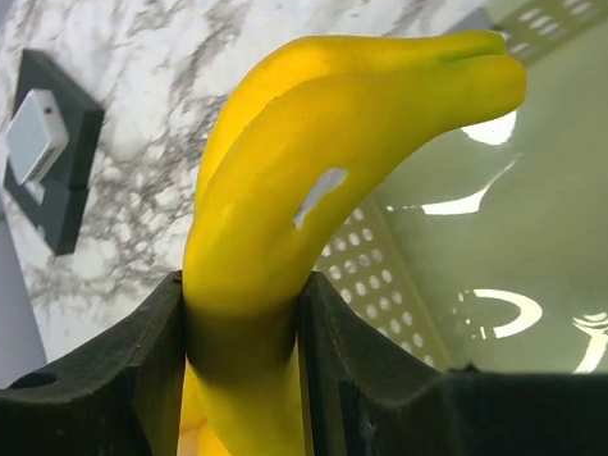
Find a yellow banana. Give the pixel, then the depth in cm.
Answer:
(301,188), 10.8 cm

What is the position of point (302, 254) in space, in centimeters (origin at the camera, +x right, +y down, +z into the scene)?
(0.0, 0.6, 11.7)

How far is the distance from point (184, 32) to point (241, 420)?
0.39 meters

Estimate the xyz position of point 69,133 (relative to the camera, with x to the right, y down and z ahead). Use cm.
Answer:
(-26.2, -10.5, 54.2)

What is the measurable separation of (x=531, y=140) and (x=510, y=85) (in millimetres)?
184

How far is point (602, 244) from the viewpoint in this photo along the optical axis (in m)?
0.28

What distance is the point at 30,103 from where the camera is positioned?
53.9cm

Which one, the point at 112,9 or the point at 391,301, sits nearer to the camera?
the point at 391,301

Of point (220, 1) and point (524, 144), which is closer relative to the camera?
point (524, 144)

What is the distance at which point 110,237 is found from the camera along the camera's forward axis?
1.855 ft

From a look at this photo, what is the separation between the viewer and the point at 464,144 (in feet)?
1.01

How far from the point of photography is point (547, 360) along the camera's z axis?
30.1 centimetres

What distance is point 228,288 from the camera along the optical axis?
11.7cm

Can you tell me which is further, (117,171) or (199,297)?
(117,171)

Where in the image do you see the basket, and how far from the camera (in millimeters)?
[576,227], 281 millimeters

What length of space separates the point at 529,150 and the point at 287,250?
0.22 m

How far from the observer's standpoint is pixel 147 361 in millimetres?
85

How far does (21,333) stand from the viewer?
2.464 feet

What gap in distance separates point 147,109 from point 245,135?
0.42m
